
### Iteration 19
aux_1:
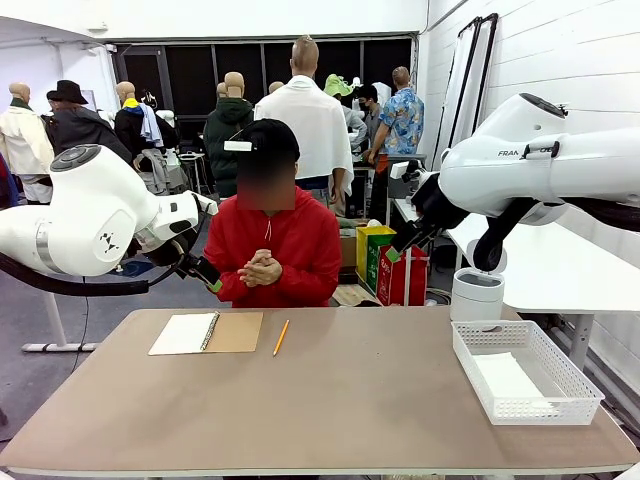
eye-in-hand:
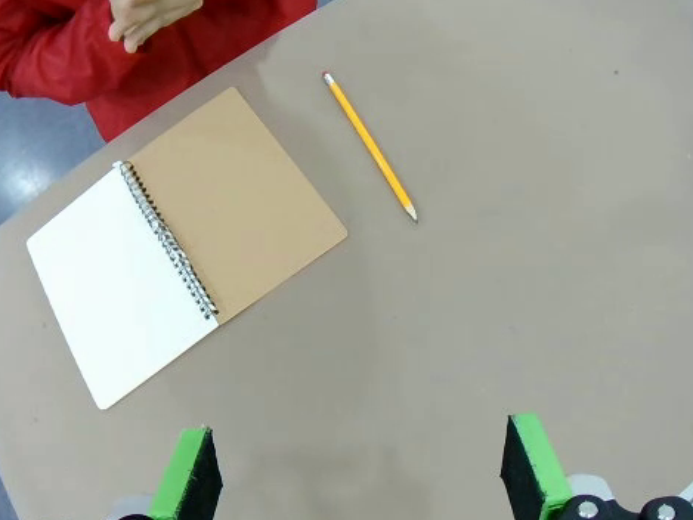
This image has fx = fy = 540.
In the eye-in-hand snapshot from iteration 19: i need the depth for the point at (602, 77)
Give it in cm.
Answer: About 48.2 cm from the camera.

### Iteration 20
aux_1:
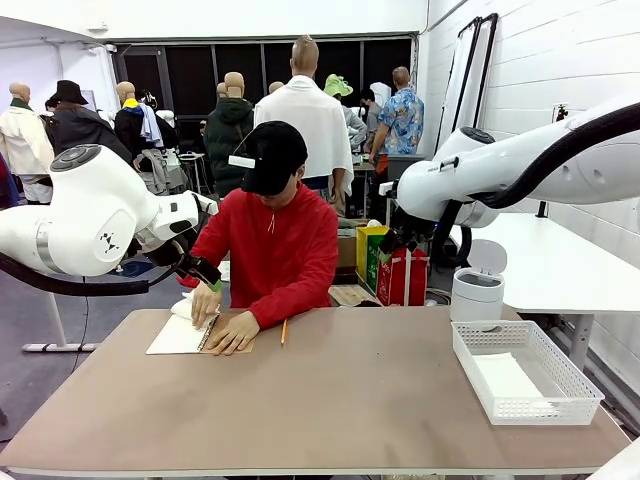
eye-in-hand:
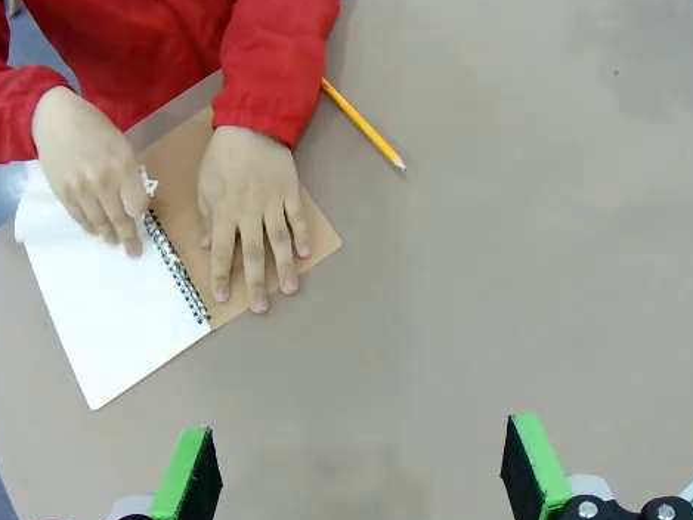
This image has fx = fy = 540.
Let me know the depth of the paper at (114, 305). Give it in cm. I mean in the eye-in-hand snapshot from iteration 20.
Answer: It's about 47.7 cm away.
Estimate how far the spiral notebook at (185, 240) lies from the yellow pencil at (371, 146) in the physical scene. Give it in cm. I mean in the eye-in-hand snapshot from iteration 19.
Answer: Estimated: 19.4 cm.
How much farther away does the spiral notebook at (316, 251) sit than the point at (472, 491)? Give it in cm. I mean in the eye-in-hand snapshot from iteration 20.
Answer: My estimate is 7.5 cm.
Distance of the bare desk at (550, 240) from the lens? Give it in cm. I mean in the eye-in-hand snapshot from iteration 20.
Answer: It's roughly 44.3 cm from the lens.
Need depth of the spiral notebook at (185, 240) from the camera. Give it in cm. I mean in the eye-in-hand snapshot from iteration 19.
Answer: I'd say 48.7 cm.
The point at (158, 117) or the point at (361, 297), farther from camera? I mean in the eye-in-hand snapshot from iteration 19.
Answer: Looks like the point at (158, 117).
